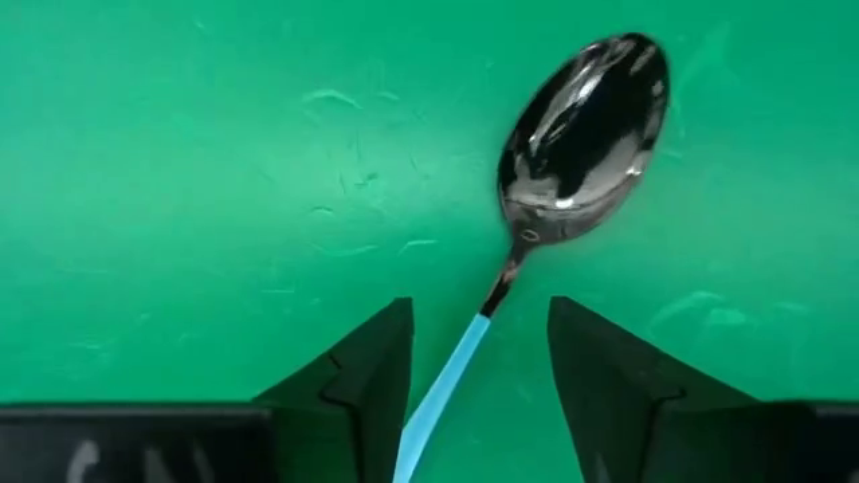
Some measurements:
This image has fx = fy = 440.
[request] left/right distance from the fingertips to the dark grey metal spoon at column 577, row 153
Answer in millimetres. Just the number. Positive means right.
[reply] 34
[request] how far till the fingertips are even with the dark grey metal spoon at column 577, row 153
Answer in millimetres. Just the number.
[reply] 43
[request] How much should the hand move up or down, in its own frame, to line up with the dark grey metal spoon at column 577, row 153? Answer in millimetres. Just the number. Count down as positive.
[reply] -34
